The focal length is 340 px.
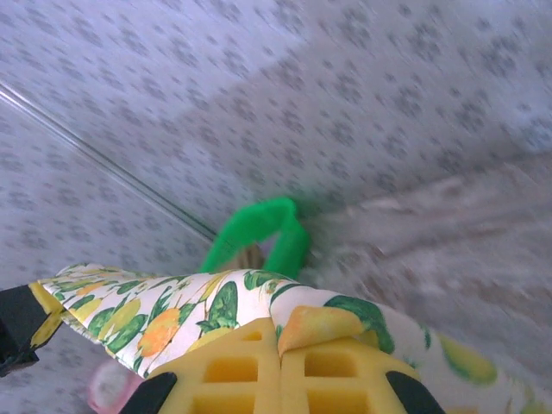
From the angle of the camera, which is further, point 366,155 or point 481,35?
point 366,155

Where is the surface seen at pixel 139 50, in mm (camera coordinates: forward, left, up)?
(546, 225, 256)

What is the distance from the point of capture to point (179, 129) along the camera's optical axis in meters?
0.68

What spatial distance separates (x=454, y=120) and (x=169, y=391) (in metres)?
0.52

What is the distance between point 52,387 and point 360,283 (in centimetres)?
64.0

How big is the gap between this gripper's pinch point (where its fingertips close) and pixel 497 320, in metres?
0.39

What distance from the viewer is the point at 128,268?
2.666 feet

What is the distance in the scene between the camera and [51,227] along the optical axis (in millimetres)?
726

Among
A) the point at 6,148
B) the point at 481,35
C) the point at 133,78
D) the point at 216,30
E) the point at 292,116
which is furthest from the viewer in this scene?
the point at 6,148

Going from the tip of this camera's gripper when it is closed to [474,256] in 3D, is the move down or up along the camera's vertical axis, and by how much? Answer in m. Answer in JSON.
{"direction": "down", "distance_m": 0.030}

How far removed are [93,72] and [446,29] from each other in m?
0.58

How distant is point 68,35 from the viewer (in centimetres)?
56.6

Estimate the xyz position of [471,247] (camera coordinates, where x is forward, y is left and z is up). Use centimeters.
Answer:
(45.6, -26.5, -5.4)

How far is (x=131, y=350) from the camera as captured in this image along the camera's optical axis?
0.19 metres

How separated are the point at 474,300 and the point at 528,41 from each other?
0.30 metres

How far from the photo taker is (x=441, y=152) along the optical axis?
1.714 feet

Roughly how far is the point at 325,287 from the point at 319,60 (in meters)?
0.38

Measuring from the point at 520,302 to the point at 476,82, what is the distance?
270 millimetres

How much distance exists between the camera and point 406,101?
473 mm

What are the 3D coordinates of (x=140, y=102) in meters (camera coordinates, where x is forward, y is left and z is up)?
(0.645, 0.264, 0.203)

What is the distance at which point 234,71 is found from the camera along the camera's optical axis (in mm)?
523

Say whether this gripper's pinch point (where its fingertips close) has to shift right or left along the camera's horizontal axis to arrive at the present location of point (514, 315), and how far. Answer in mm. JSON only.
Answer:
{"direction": "right", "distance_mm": 264}

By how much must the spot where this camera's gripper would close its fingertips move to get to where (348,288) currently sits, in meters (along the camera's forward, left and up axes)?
(0.478, -0.121, -0.102)

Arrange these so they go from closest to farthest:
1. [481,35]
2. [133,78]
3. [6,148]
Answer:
[481,35] < [133,78] < [6,148]

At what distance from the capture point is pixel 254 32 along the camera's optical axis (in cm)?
46.0

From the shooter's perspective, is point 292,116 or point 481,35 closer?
point 481,35
